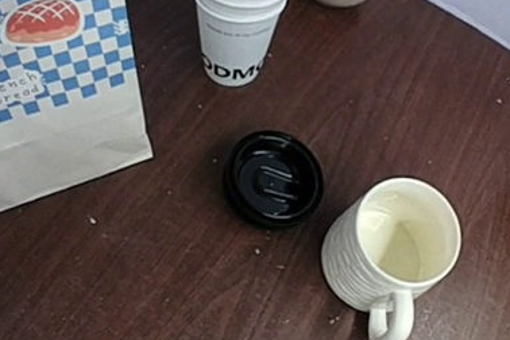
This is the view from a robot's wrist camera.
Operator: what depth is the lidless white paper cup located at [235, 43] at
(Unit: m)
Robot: Approx. 0.412m
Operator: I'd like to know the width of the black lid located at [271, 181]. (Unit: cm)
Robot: Approx. 9.0cm
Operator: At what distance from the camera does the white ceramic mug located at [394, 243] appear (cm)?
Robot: Approx. 41.3cm
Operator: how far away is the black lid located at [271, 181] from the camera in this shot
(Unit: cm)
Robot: Approx. 40.9cm
